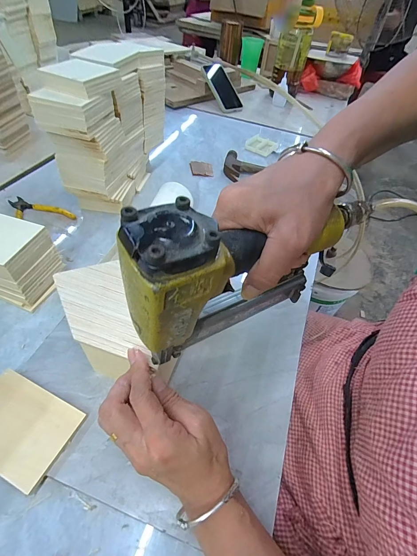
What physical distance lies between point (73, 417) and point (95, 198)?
354 mm

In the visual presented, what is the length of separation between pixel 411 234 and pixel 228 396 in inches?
71.28

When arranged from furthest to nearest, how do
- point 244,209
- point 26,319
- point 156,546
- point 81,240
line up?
point 81,240, point 26,319, point 156,546, point 244,209

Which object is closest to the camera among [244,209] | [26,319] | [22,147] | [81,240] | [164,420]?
[244,209]

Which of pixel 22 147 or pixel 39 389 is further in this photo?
pixel 22 147

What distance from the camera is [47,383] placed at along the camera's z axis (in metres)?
0.318

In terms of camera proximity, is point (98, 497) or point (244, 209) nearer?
point (244, 209)

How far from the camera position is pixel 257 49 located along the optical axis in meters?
1.070

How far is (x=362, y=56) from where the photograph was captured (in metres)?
1.601

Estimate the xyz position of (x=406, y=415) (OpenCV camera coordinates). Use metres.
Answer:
(0.133, 0.092, 0.193)

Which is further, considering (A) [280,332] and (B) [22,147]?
(B) [22,147]

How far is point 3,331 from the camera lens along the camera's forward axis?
0.364m

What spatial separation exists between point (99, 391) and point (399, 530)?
278 millimetres

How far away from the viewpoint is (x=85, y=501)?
26.1 cm

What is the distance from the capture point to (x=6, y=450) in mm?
267

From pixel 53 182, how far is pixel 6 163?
5.32 inches

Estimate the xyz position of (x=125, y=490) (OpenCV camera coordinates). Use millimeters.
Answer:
(-76, 195, 265)

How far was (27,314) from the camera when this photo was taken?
38.3 centimetres

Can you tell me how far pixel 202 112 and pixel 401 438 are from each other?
3.053 ft

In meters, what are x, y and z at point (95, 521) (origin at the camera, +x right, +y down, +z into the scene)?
(-0.100, 0.215, 0.254)

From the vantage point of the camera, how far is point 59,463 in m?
0.272

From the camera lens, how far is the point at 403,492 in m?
0.173

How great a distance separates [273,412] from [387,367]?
5.51 inches
